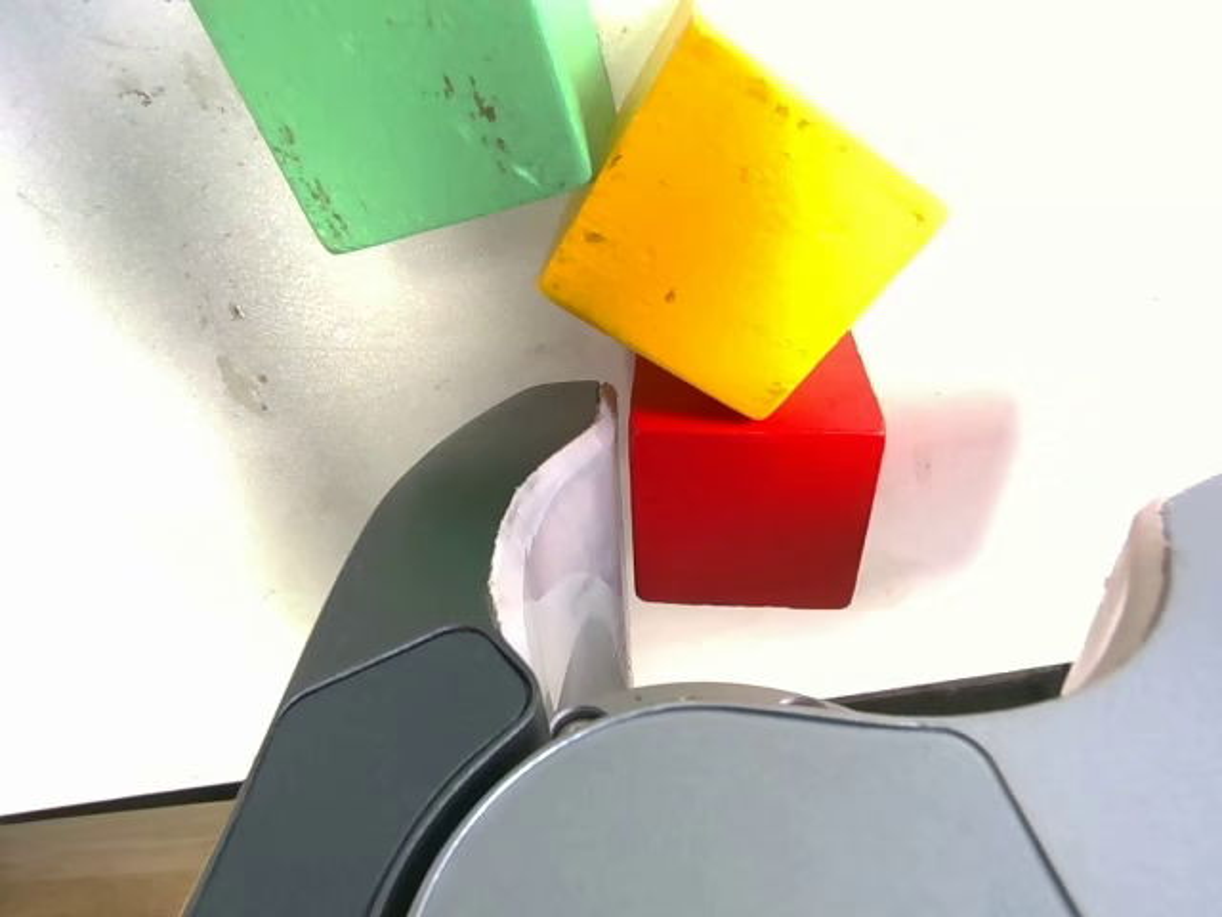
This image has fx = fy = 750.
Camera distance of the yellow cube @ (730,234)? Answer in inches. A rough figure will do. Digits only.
4
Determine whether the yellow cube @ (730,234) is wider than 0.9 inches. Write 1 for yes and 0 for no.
1
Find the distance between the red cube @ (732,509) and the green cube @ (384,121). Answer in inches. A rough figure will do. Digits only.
3
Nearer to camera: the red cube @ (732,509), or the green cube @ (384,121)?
green cube
